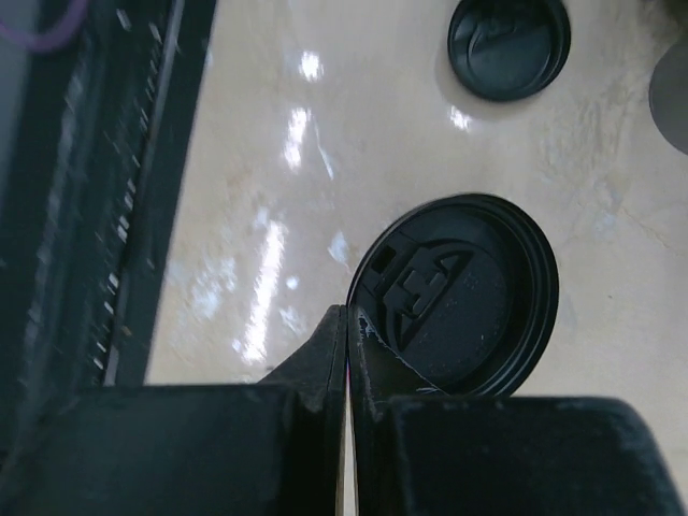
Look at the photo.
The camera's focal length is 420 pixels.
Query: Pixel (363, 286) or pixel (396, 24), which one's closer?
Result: pixel (363, 286)
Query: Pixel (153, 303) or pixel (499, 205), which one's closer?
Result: pixel (499, 205)
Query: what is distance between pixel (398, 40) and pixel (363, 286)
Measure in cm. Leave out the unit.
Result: 27.3
